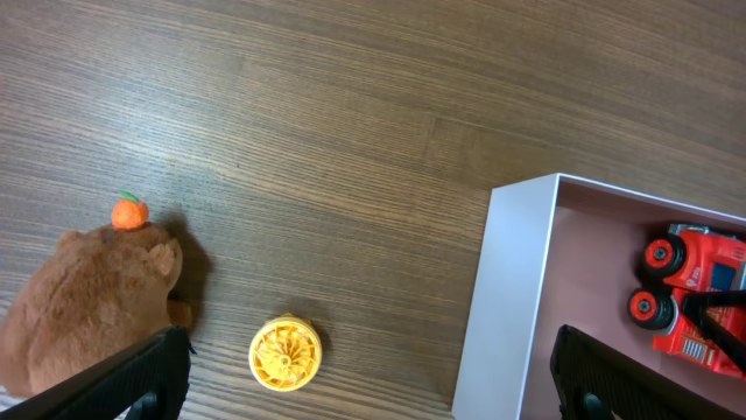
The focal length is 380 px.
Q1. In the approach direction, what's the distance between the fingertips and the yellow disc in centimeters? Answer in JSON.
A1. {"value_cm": 12.9}

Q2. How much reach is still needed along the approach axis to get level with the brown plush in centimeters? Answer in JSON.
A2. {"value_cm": 8.8}

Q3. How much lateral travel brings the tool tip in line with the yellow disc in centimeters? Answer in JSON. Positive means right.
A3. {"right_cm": -6.2}

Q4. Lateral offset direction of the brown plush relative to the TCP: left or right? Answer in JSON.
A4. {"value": "left"}

